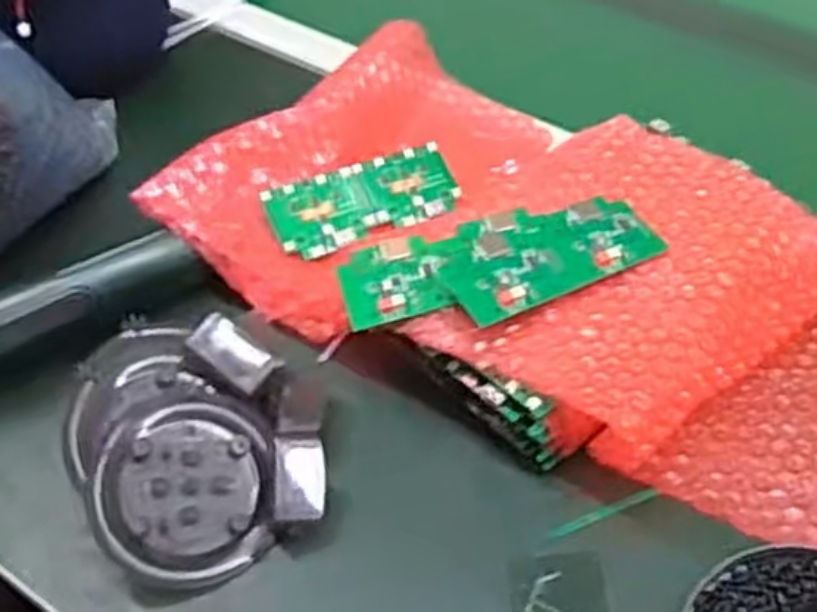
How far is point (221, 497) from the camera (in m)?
0.453
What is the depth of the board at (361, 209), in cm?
59.9
